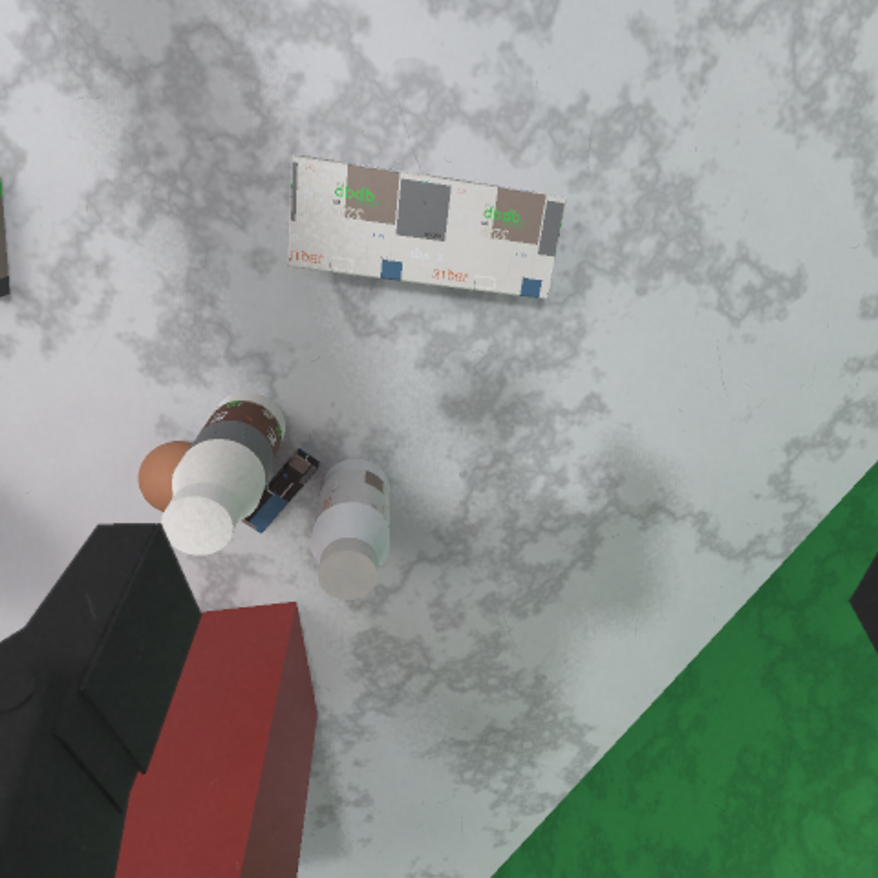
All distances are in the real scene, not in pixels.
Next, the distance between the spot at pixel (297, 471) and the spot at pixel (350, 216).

161 mm

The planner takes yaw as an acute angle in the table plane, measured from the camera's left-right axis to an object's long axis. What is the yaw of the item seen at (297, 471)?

49 degrees

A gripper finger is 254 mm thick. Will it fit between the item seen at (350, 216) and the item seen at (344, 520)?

no

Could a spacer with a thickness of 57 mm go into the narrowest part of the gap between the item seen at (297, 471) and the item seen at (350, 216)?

yes

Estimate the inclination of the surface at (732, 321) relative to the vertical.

90 degrees

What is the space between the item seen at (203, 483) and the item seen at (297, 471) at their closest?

10 mm

